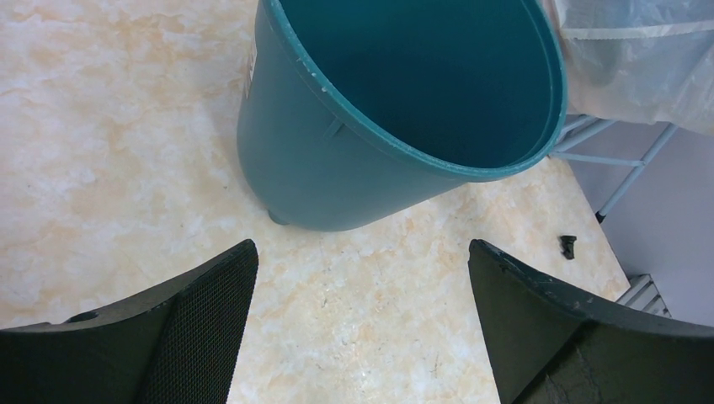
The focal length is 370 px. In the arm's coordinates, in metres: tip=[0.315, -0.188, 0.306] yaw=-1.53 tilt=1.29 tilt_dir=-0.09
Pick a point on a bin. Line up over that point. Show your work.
Bin: pixel (402, 105)
Going straight down, the gripper lands at: (250, 313)
Gap right in the picture ≈ 0.132 m
Gap up in the picture ≈ 0.233 m
Picture right, in the arm's axes = (cos(yaw), sin(yaw)) = (cos(-1.53), sin(-1.53)) = (0.041, -0.999)
Picture up, in the arm's axes = (-sin(yaw), cos(yaw)) = (0.999, 0.041)
Move = gap right × picture right + gap up × picture up = 0.132 × (0.041, -0.999) + 0.233 × (0.999, 0.041) = (0.238, -0.122) m
New position = tip + move = (0.315, -0.188) + (0.238, -0.122) = (0.553, -0.310) m
Distance to move = √(0.238² + (-0.122)²) = 0.267 m
Lined up before moving (within 0.02 m)? 0.267 ≥ 0.02, so no
